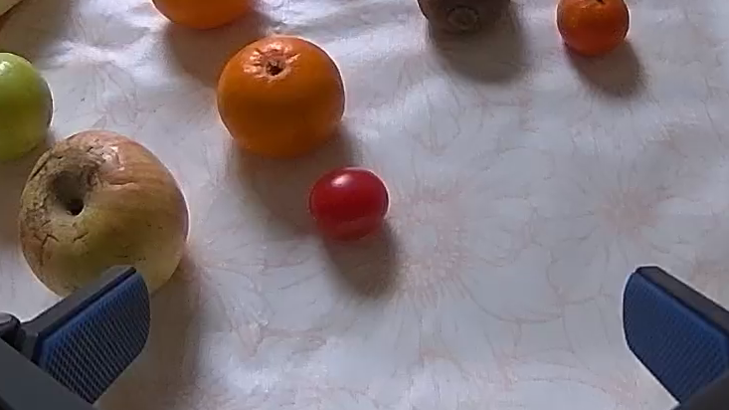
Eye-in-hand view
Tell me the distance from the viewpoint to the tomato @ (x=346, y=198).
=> 31.1cm
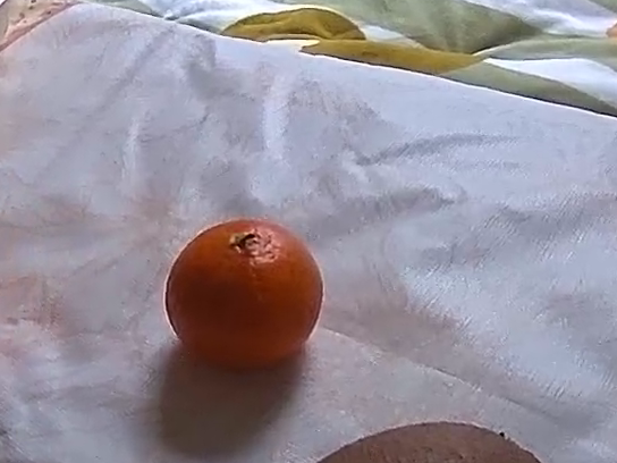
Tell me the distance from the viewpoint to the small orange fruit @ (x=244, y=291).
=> 18.8cm
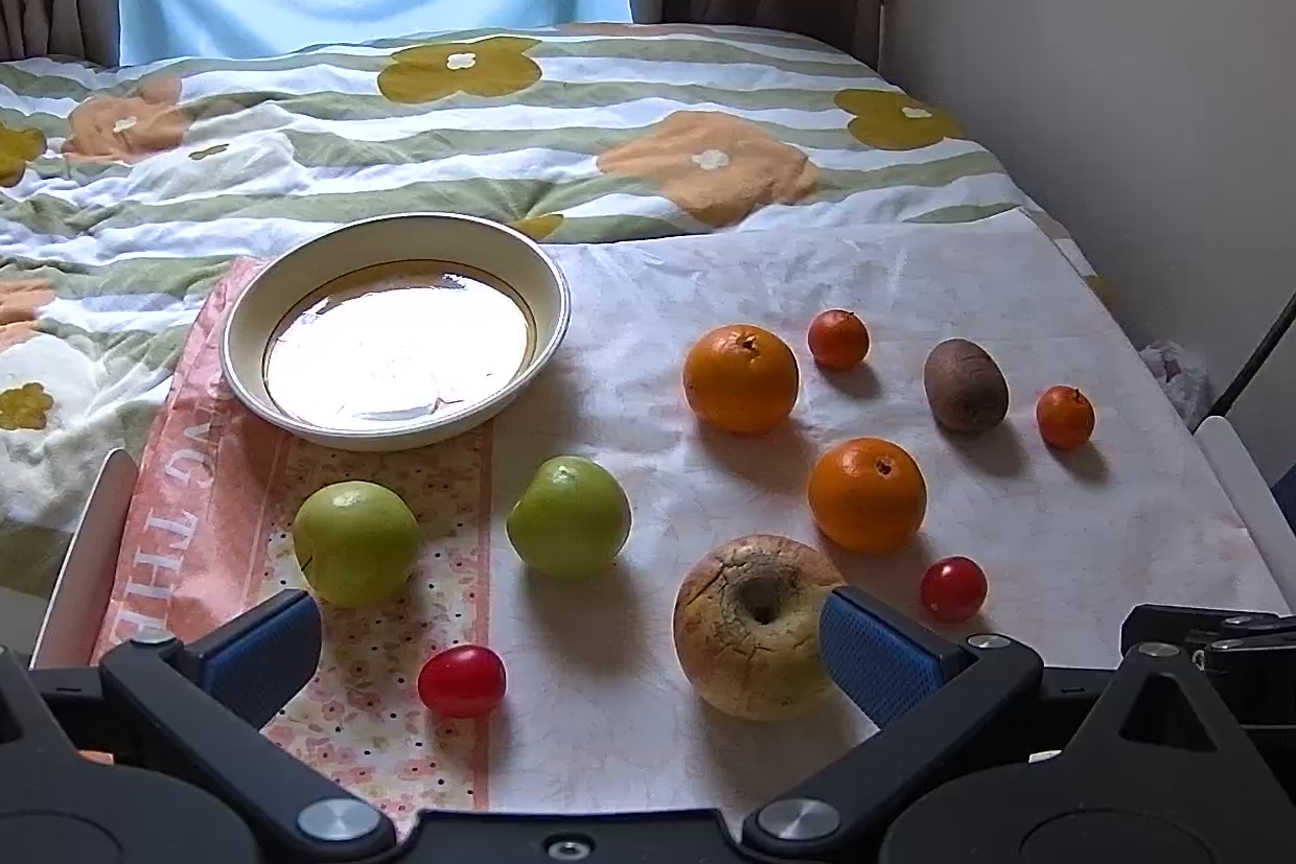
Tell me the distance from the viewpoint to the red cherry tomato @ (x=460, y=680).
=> 29.1cm
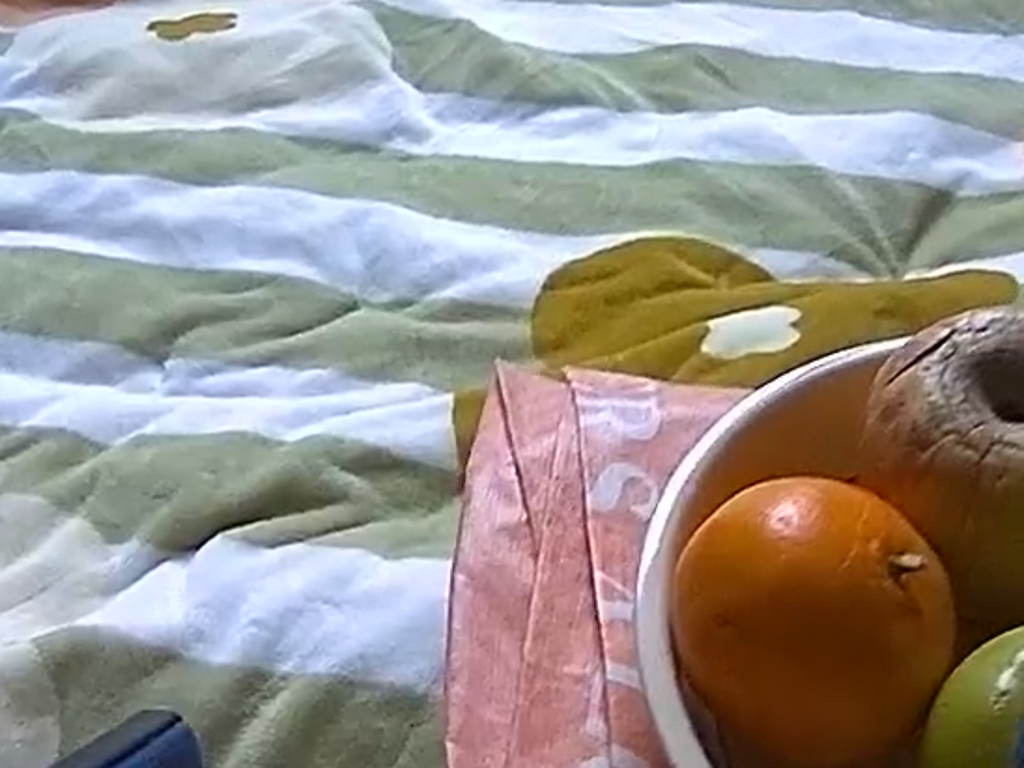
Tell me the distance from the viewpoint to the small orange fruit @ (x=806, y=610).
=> 26.3cm
